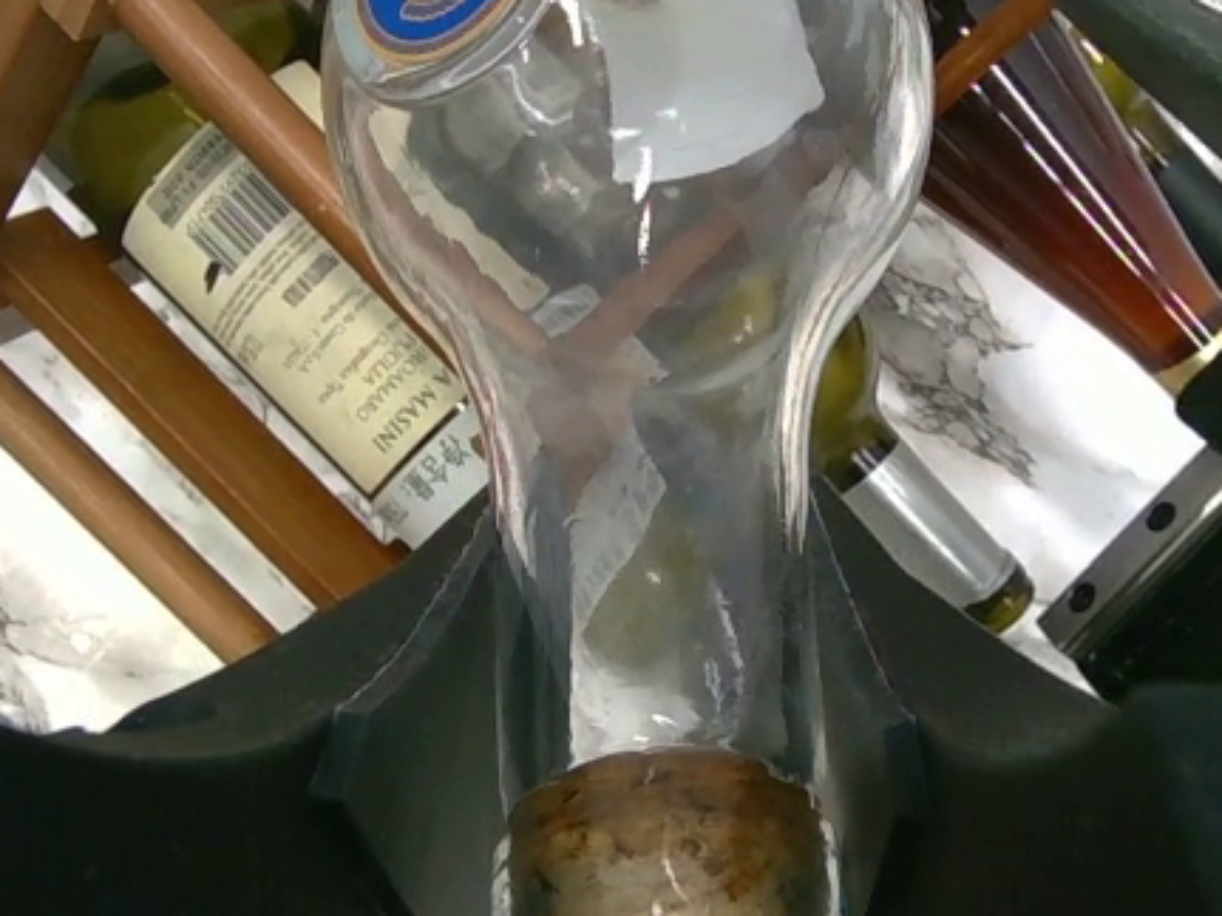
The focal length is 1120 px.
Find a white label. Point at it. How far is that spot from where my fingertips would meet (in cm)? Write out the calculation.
Where the fingertips would meet: pixel (664, 503), depth ≈ 14.9 cm
White label: pixel (231, 250), depth ≈ 23.1 cm
Ahead = object depth − fingertip depth = 23.1 − 14.9 = 8.2 cm
Right of the fingertips ≈ -9.5 cm
Down from the fingertips ≈ -4.2 cm
Distance = √(ahead² + right² + down²) = √(8.2² + (-9.5)² + (-4.2)²) = 13.2 cm
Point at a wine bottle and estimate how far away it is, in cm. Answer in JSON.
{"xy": [1036, 171], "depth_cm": 30.2}
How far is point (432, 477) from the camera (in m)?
0.24
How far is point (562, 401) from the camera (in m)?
0.12
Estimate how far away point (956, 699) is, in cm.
7.7
